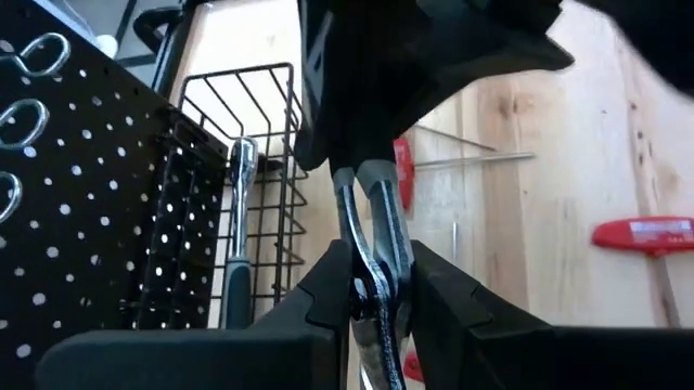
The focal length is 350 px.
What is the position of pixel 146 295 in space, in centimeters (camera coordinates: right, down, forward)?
(-14.6, 7.0, 25.1)

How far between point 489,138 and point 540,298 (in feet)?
0.464

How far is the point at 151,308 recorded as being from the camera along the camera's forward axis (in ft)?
0.828

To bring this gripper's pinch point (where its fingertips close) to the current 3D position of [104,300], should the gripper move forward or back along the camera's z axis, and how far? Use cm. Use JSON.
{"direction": "forward", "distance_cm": 11.1}

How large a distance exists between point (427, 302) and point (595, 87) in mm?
326

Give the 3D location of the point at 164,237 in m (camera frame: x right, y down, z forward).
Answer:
(-0.145, 0.031, 0.274)

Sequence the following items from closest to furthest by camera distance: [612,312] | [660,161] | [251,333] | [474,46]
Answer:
[251,333] < [474,46] < [612,312] < [660,161]

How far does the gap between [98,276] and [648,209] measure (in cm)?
38.8

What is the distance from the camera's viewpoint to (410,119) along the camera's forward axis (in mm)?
115

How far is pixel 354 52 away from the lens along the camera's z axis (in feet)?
0.288

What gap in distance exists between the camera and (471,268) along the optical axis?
283mm

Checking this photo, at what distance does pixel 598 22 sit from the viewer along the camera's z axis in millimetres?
325

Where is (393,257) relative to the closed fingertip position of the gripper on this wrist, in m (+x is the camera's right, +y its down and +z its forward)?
(0.001, -0.004, -0.018)

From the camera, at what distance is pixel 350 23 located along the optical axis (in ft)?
0.261

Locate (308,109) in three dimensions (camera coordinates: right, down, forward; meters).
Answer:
(-0.014, -0.029, 0.116)

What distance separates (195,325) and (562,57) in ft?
1.018

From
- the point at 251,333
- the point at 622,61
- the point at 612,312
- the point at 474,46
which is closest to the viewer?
the point at 251,333

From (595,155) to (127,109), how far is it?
367 millimetres

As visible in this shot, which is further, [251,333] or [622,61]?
[622,61]

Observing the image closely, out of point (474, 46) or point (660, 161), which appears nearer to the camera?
point (474, 46)

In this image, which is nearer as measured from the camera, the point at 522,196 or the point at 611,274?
the point at 611,274

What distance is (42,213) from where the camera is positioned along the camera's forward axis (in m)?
0.193

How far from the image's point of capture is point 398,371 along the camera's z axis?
87mm

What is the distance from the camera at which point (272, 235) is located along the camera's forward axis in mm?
324

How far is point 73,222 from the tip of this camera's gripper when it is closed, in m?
0.201

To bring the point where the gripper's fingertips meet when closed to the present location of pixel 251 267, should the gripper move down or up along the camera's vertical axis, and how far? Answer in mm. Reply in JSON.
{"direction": "down", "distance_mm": 40}
